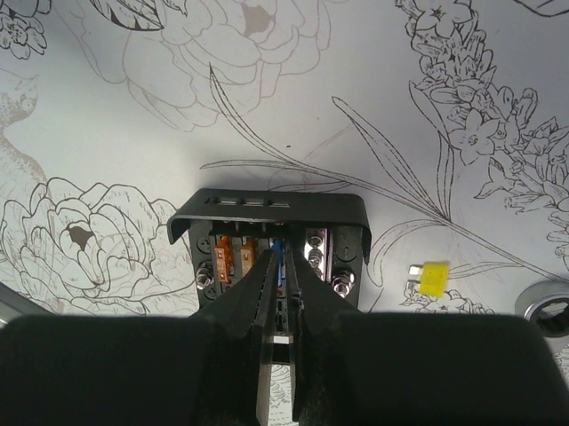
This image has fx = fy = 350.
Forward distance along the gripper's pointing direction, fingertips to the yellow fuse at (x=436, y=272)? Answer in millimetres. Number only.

12

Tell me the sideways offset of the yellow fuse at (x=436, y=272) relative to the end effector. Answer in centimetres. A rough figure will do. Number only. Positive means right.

8

